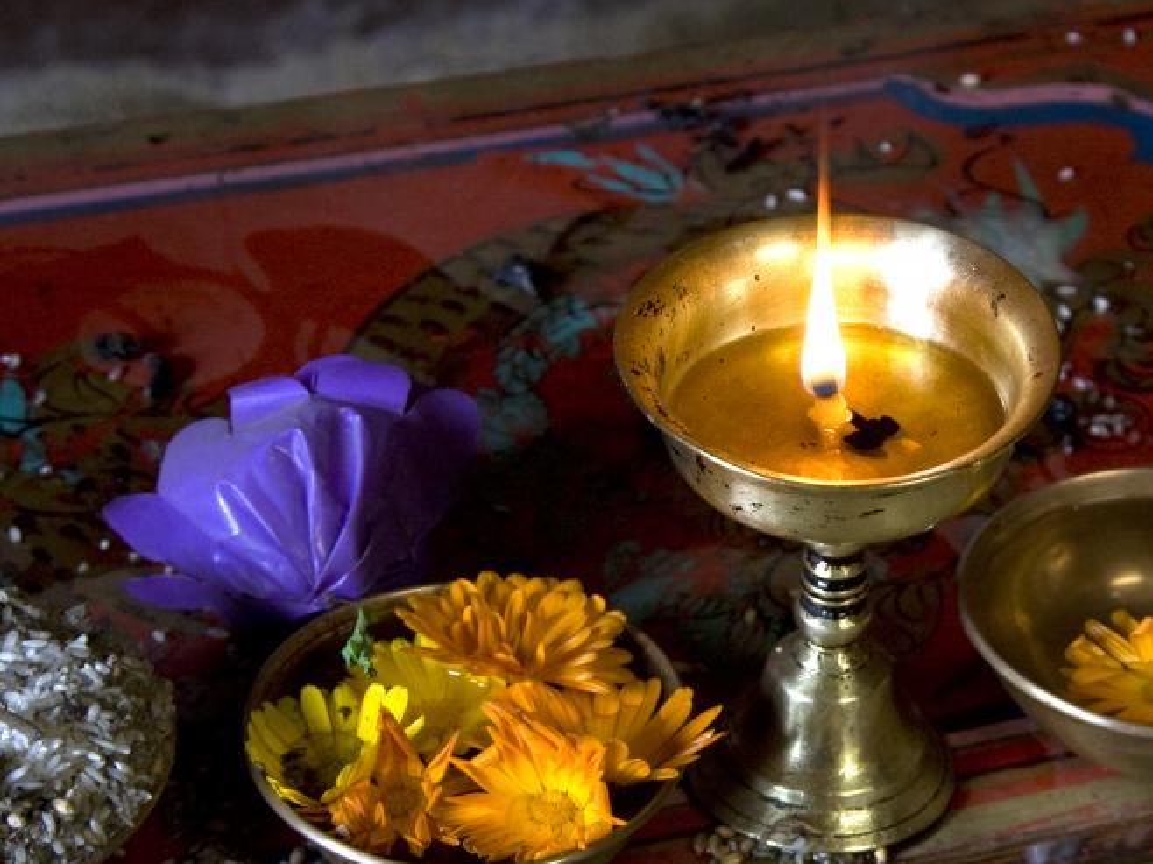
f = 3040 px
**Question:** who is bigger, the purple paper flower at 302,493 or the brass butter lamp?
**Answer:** brass butter lamp

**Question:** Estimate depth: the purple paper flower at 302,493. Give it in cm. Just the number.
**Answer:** 64.8

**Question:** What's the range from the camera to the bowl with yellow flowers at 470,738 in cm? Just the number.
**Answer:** 62.7

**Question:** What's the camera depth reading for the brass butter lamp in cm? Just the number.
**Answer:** 56.7

